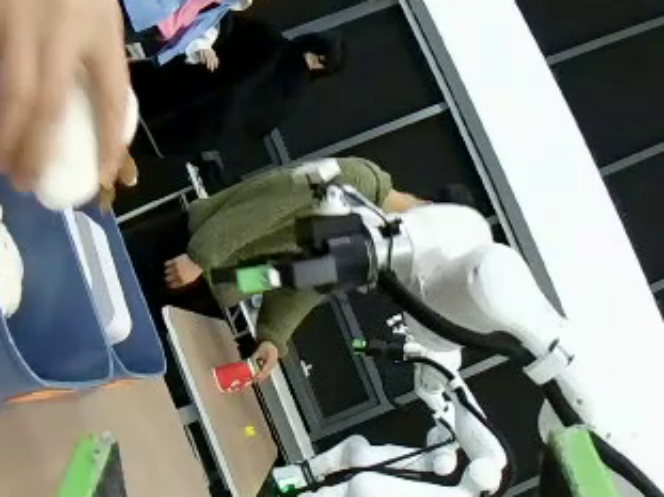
Would the surface at [564, 348] be more than 170 cm from the camera in this shot?

no

Please report the distance between the lens and the surface at [378, 75].

572 cm

distance the surface at [554, 62] and the surface at [596, 141]

66 cm

Report the depth value at the surface at [596, 141].

536 cm

Say the depth of the surface at [575, 9].

545 cm

Does the surface at [554, 62] fall at a range of less than 1100 cm from the camera?

yes

Quick one: depth of the surface at [564, 193]?

531 cm

